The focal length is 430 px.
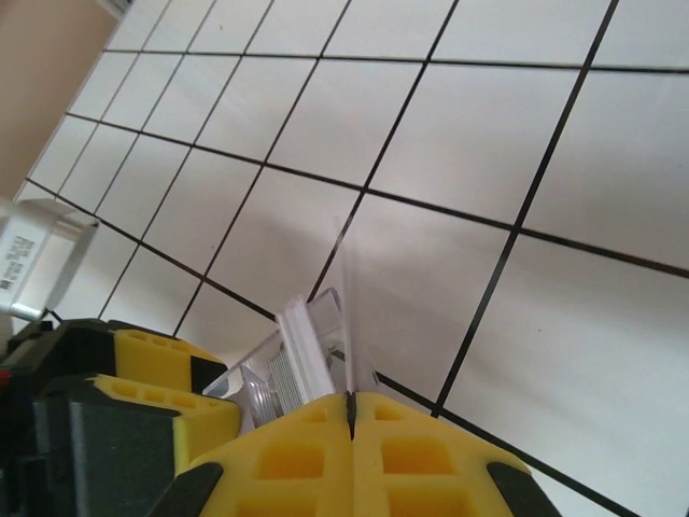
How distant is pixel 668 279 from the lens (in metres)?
0.18

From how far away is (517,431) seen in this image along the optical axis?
189mm

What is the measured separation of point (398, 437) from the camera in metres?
0.07

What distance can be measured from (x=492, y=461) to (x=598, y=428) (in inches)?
5.73

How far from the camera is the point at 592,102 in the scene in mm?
223

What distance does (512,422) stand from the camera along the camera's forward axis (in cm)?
19.2

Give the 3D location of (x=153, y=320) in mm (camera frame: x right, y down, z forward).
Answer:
(-151, 45, 335)

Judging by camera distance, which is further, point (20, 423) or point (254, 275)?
point (254, 275)

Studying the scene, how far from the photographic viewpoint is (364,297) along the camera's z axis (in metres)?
0.25

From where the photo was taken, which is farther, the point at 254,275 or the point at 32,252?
the point at 254,275

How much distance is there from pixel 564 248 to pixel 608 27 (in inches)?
5.17

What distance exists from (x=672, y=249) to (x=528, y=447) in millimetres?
107

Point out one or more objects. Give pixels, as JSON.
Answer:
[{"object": "stand", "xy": [292, 357]}]

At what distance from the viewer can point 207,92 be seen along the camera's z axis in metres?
0.41

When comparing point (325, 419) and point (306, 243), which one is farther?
point (306, 243)

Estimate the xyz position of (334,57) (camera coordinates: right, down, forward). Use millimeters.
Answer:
(-8, -164, 338)

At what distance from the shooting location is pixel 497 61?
26.0 cm

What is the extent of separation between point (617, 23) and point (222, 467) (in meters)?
0.29
